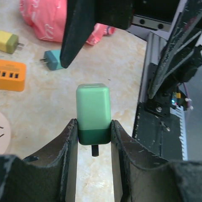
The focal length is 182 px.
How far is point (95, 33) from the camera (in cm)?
50.8
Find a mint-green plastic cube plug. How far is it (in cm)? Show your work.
Pixel: (93, 105)
Edges: (77, 120), (111, 119)
Size in pixels = √((111 − 77)² + (120 − 119)²) = 34 px
Actual size ≈ 2.6 cm
Depth = focal length × actual size ÷ size in pixels = 182 × 2.6 ÷ 34 = 13.9 cm
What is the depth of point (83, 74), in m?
0.446
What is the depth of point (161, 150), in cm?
38.1
